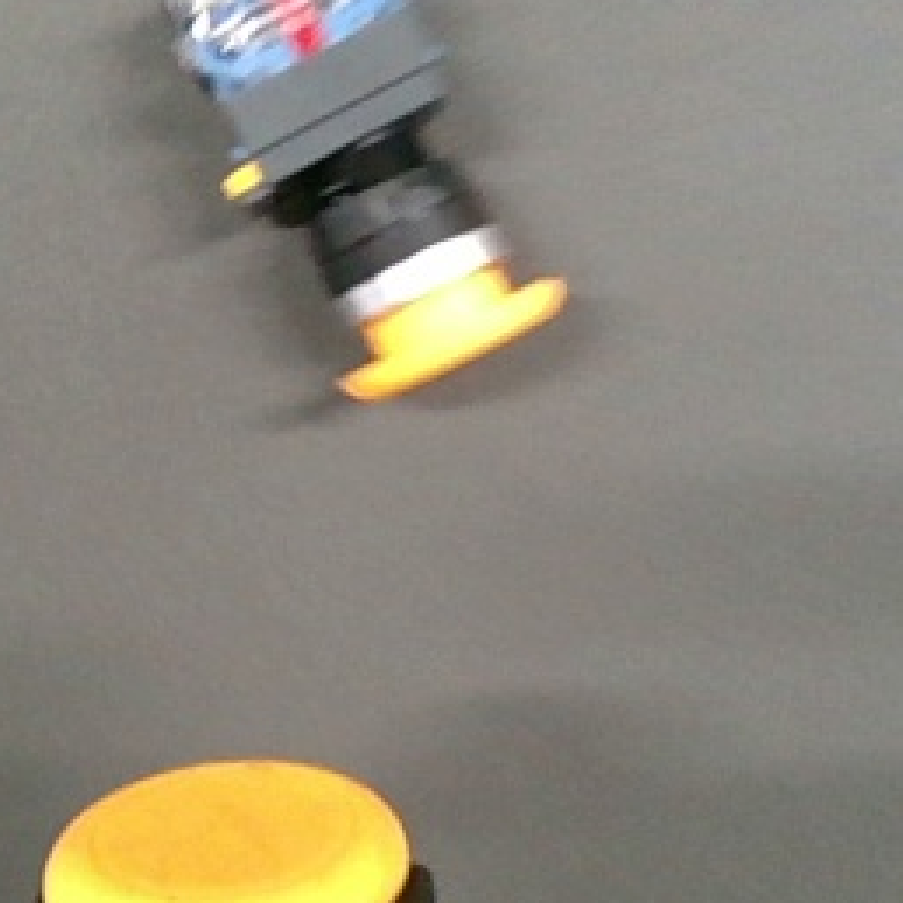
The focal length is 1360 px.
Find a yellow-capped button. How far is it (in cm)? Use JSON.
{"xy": [222, 873], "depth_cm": 14.2}
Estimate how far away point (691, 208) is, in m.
0.24
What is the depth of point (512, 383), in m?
0.24
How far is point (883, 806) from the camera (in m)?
0.26
